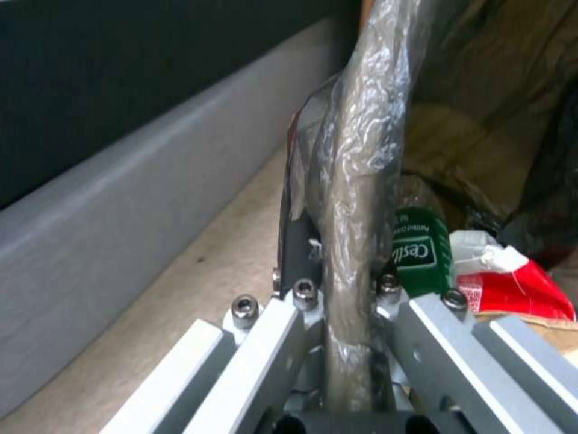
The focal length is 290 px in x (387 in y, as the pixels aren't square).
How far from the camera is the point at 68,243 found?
32.6 centimetres

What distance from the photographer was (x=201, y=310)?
1.377ft

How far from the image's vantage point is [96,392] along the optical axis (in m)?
0.379

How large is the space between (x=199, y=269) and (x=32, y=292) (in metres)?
0.197

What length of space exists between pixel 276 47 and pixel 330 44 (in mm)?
163

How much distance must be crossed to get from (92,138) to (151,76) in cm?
8.3

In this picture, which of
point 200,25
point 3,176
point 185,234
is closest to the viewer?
point 3,176

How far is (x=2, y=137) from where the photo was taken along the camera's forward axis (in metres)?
0.262

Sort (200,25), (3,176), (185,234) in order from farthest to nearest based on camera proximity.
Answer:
(185,234) → (200,25) → (3,176)

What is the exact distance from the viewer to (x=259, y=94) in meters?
0.481

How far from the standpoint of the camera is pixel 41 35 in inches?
10.04

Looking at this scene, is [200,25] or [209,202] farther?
[209,202]

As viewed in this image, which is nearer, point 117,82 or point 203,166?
point 117,82

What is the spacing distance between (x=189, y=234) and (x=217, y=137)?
0.418ft

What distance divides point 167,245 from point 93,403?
0.178 meters

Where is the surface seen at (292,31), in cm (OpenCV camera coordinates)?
(0.7, -23.8, 49.2)

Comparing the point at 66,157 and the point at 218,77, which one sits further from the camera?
the point at 218,77

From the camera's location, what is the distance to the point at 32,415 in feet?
1.145

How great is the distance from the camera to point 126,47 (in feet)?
1.013

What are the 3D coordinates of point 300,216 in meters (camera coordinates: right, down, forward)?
(0.005, -0.001, 0.135)

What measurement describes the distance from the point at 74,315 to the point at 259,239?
25.7cm

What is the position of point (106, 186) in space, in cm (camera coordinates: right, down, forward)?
(-21.0, -2.8, 33.5)

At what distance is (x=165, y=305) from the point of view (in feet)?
1.444
